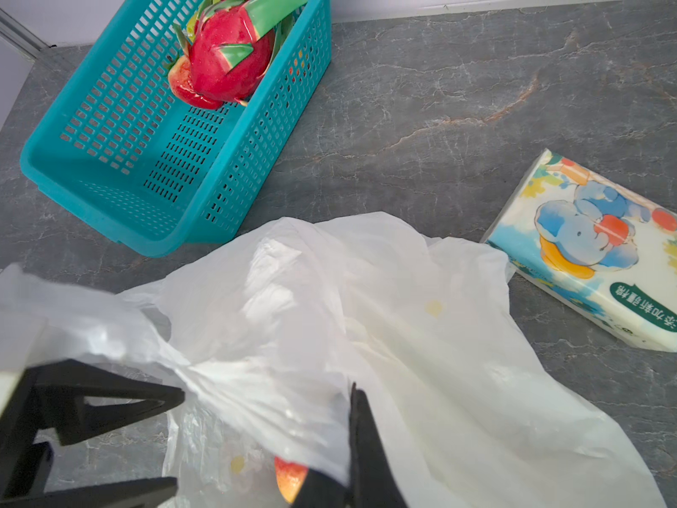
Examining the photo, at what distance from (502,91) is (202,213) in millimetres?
348

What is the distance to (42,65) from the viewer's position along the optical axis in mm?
567

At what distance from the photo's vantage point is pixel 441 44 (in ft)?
1.15

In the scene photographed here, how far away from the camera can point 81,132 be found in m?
0.36

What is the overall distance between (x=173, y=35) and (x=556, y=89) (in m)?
0.49

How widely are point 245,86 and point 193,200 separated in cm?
18.4

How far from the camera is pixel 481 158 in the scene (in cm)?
30.4

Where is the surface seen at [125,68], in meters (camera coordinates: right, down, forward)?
(-0.272, -0.223, 0.365)

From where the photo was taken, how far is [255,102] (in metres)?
0.26

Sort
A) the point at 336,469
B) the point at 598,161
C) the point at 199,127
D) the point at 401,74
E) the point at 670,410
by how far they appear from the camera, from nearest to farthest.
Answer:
1. the point at 336,469
2. the point at 670,410
3. the point at 598,161
4. the point at 401,74
5. the point at 199,127

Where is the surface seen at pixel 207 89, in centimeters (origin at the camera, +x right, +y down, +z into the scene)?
(-16.3, -19.3, 35.4)

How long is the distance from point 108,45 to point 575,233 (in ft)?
1.72

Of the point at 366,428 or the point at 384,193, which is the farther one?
the point at 384,193

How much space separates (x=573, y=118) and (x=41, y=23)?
0.90 m

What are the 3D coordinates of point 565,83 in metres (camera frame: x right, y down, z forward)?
(0.250, -0.176, 0.300)

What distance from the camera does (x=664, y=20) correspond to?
0.946 feet

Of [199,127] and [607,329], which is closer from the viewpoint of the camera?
[607,329]

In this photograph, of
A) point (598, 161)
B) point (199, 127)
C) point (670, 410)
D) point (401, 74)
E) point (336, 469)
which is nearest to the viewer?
point (336, 469)

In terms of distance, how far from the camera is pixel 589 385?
9.36 inches

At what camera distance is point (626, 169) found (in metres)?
0.27

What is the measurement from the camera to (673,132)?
263mm

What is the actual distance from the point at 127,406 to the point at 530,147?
1.335 feet

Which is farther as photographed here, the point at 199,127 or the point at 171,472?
the point at 199,127
